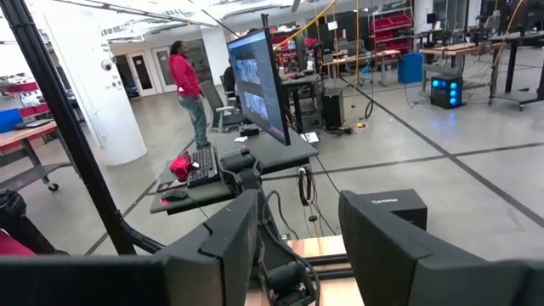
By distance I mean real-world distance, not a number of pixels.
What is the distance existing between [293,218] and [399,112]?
309.9cm

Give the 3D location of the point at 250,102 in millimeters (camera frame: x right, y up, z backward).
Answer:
(-108, 252, -1362)

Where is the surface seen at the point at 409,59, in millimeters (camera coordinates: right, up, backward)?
(2769, 1894, -5540)

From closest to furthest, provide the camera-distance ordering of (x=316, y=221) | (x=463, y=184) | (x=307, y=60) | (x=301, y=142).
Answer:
(x=301, y=142)
(x=316, y=221)
(x=463, y=184)
(x=307, y=60)

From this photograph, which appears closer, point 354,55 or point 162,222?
point 162,222

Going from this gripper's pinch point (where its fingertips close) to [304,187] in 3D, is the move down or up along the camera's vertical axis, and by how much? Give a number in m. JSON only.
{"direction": "down", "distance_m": 0.207}

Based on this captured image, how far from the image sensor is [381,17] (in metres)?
5.40

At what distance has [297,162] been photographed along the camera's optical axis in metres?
1.25

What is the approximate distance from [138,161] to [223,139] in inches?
125.57

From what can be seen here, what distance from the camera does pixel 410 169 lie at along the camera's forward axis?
9.438 feet

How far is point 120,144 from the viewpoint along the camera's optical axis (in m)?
3.99

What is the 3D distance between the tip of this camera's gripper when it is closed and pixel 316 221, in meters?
1.96

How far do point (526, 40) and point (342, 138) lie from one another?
8.680ft

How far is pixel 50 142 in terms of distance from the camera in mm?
5059

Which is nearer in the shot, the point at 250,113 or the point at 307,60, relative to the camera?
the point at 250,113

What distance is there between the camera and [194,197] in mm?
1217

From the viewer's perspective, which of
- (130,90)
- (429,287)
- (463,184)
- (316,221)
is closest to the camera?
(429,287)

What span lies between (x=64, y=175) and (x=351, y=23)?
5685 mm

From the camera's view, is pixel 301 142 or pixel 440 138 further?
pixel 440 138

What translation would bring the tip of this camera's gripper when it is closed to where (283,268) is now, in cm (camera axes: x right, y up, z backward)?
(1.0, -19.2, -39.6)

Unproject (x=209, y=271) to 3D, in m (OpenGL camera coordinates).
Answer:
(-0.012, -0.023, -0.054)

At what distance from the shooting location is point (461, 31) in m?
4.75

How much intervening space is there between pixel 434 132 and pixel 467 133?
355mm

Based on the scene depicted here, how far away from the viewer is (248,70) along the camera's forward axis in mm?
1227

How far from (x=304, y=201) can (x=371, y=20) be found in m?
4.94

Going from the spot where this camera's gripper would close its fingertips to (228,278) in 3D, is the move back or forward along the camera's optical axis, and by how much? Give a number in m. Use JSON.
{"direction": "back", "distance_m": 0.044}

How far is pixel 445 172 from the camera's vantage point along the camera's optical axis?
2.72m
